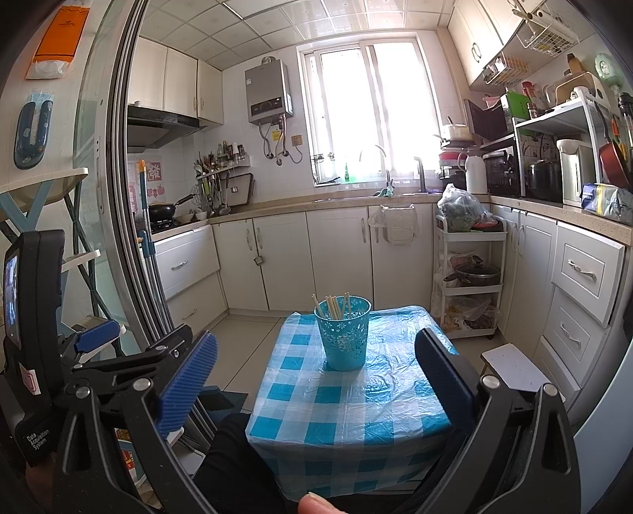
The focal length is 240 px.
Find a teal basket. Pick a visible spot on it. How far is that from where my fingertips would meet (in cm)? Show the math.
Where the fingertips would meet: pixel (318, 332), depth ≈ 12.9 cm
Teal basket: pixel (343, 338), depth ≈ 52.2 cm
Ahead = object depth - fingertip depth = 52.2 - 12.9 = 39.3 cm
Right of the fingertips ≈ 6.0 cm
Down from the fingertips ≈ 12.5 cm
Distance = √(ahead² + right² + down²) = √(39.3² + 6.0² + 12.5²) = 41.7 cm
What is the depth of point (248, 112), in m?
1.645
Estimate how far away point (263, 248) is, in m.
1.562
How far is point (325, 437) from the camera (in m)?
0.371
